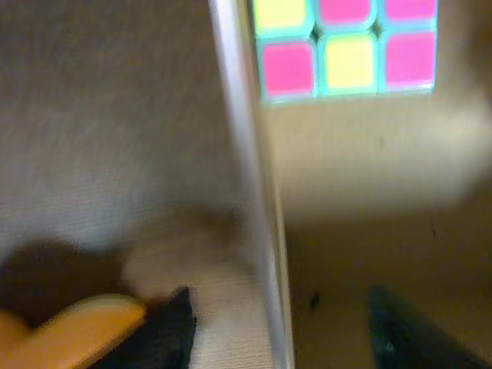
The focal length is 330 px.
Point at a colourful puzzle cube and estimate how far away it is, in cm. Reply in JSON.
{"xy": [346, 50], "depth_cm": 10.0}
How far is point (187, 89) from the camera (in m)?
0.163
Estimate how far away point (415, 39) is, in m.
0.102
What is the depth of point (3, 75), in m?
0.161
